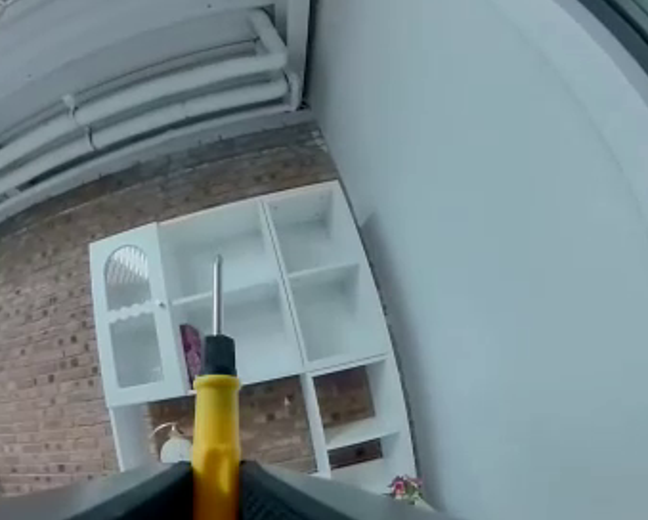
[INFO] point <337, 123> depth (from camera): 1482 millimetres
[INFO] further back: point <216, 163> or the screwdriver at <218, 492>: point <216, 163>
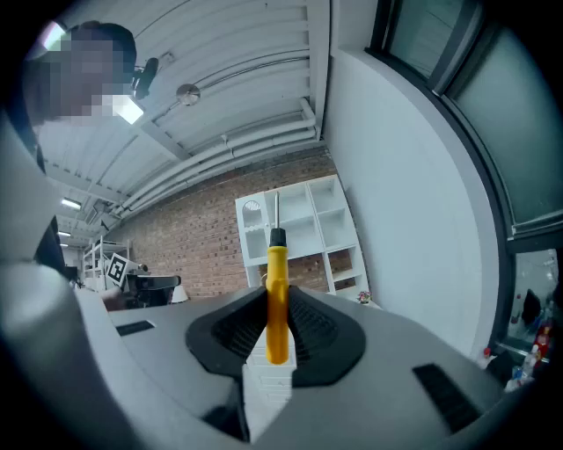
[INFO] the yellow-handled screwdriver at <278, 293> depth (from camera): 102 millimetres
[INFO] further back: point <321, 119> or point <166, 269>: point <166, 269>
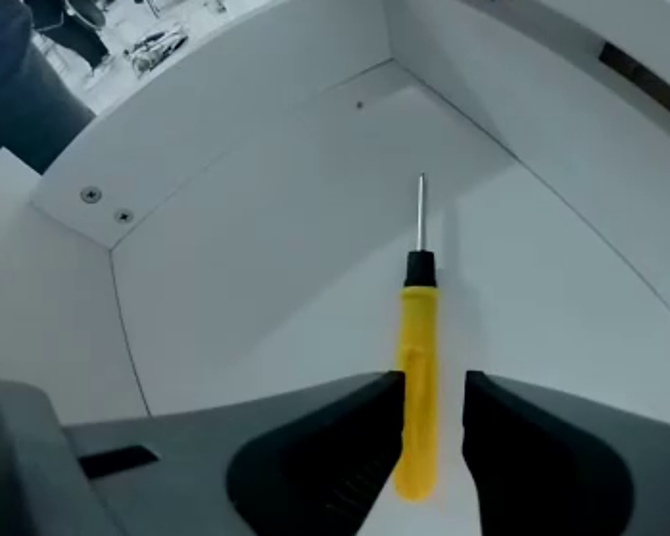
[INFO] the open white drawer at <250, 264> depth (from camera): 190 millimetres
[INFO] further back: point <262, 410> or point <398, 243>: point <398, 243>
